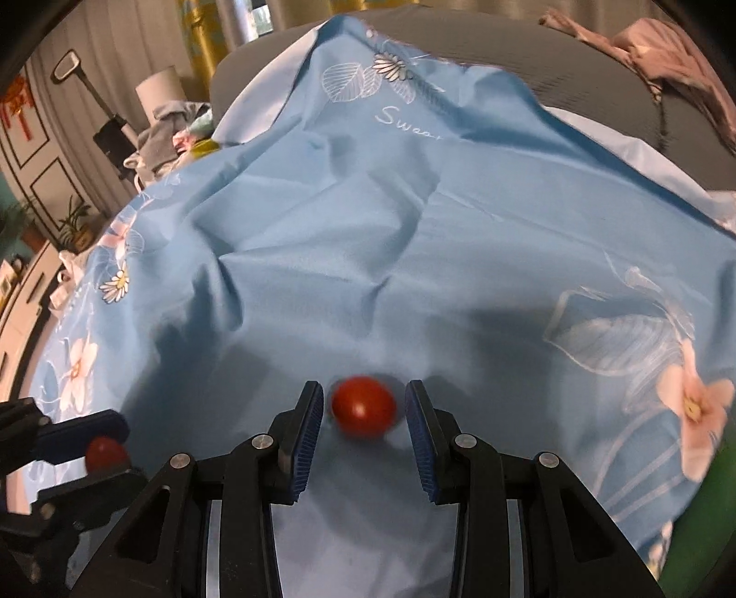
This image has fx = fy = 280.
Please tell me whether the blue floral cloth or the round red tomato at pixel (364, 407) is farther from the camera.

the blue floral cloth

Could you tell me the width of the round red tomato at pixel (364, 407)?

2.7 cm

